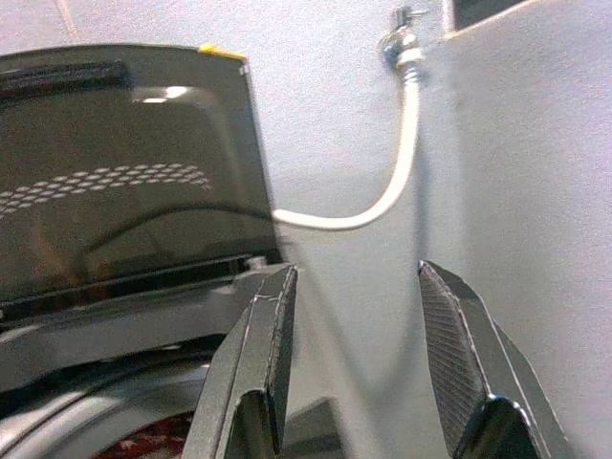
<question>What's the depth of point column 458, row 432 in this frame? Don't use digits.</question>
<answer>eight centimetres</answer>
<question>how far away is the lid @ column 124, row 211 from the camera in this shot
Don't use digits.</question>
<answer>forty-six centimetres</answer>
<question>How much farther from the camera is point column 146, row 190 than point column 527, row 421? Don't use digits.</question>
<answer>thirty-nine centimetres</answer>
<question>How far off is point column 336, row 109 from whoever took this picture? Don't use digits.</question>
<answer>sixty-one centimetres</answer>
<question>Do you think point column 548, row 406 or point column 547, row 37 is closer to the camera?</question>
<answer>point column 548, row 406</answer>
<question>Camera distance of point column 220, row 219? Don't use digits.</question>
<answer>forty-seven centimetres</answer>
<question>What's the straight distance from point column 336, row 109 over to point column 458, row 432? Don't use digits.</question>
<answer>fifty-eight centimetres</answer>
